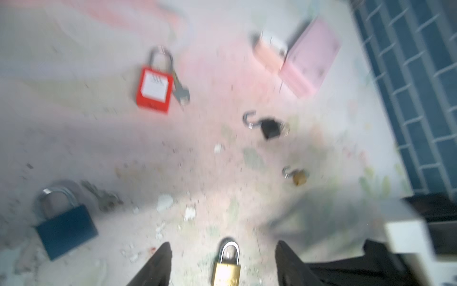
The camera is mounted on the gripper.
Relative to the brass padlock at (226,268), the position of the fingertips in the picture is higher.
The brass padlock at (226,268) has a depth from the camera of 8 in.
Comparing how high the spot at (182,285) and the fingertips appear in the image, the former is lower.
